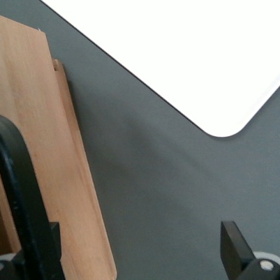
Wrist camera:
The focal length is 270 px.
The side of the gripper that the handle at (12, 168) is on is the left.
